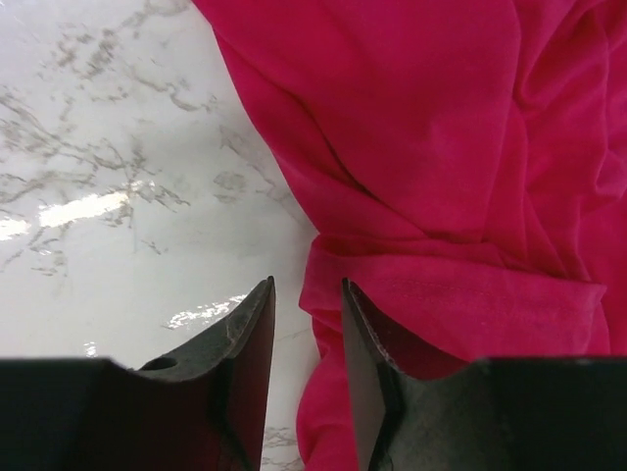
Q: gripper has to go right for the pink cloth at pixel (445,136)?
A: yes
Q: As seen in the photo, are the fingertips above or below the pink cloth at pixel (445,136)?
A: below
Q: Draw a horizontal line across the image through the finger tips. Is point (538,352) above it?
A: no
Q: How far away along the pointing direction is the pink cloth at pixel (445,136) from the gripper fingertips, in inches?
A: 1.2
